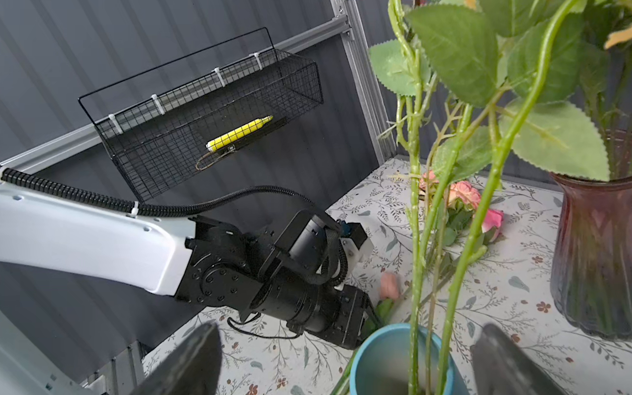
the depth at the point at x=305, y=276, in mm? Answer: approx. 362 millimetres
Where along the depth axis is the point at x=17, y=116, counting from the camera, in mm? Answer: approx. 567 millimetres
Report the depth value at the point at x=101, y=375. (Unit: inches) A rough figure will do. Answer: approx. 28 inches
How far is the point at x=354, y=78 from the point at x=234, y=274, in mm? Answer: approx. 703 millimetres
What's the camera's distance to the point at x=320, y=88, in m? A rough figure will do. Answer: approx. 0.67 metres
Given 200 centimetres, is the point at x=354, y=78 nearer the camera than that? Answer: yep
